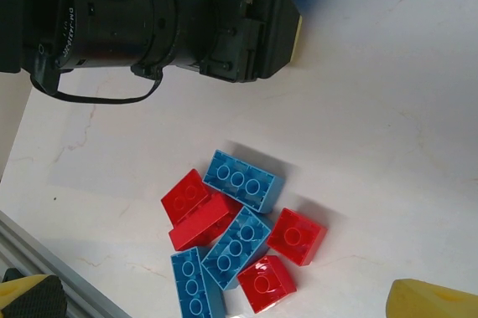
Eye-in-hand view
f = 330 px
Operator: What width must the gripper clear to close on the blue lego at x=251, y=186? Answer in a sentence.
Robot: I'd estimate 0.031m.
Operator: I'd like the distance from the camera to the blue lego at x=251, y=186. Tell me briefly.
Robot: About 0.270m.
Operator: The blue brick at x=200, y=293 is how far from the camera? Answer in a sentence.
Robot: It's roughly 0.280m from the lens.
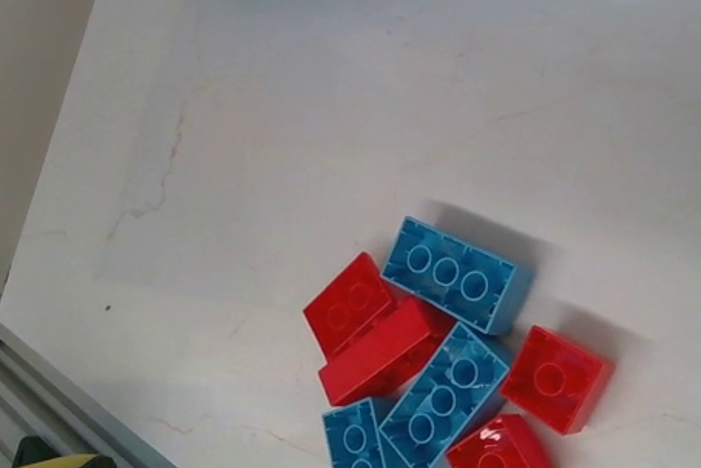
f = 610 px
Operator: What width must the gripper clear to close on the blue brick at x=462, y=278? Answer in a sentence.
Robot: I'd estimate 0.031m.
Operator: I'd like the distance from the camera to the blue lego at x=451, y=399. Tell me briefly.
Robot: About 0.268m.
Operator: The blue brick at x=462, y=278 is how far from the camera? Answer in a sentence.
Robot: It's roughly 0.268m from the lens.
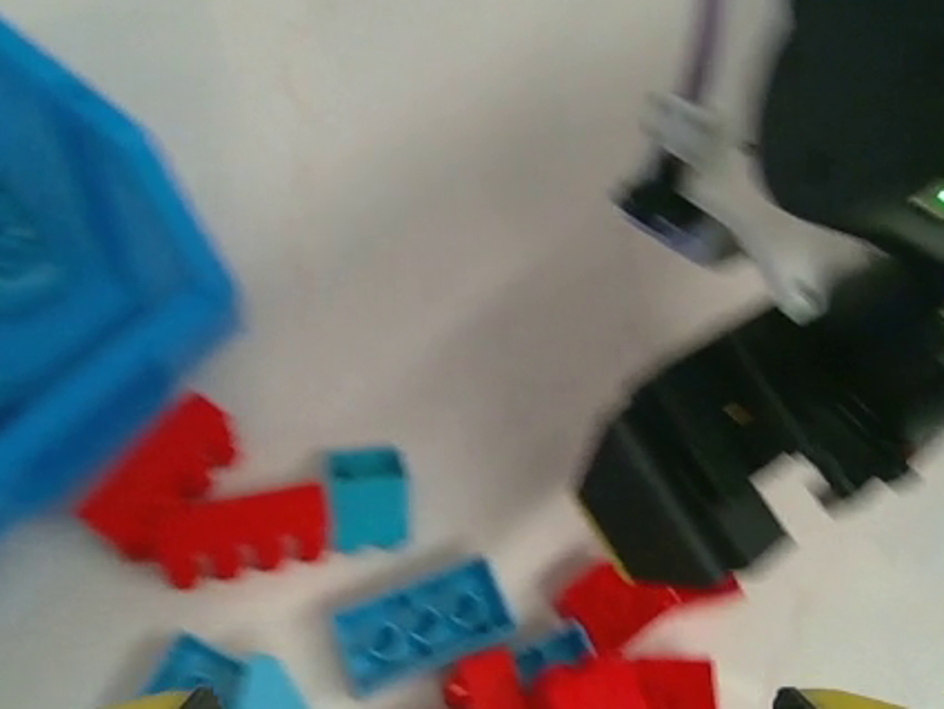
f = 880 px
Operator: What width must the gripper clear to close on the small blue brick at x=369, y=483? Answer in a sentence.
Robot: I'd estimate 0.030m.
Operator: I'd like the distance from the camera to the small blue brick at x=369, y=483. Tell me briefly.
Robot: About 0.336m.
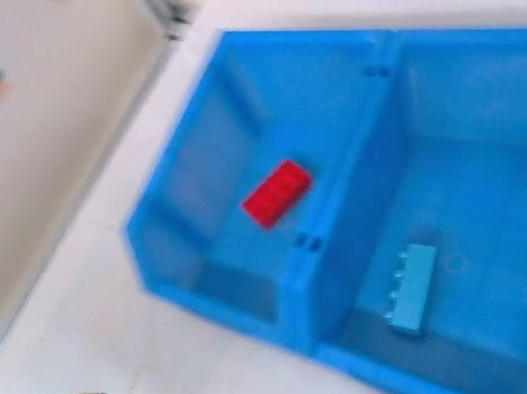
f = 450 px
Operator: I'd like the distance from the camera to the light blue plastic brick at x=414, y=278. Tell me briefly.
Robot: About 0.329m.
